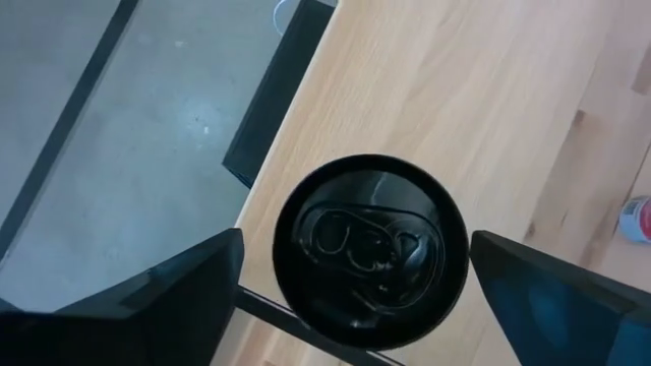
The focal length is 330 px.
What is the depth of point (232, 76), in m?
1.287
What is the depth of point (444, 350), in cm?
23.5
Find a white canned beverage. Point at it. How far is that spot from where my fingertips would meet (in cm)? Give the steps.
Where the fingertips would meet: at (358, 244), depth ≈ 11.0 cm
White canned beverage: at (632, 218), depth ≈ 35.2 cm
Ahead = object depth - fingertip depth = 35.2 - 11.0 = 24.2 cm
Right of the fingertips ≈ 31.8 cm
Down from the fingertips ≈ 1.5 cm
Total distance = √(ahead² + right² + down²) = √(24.2² + 31.8² + 1.5²) = 40.0 cm
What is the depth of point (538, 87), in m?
0.245
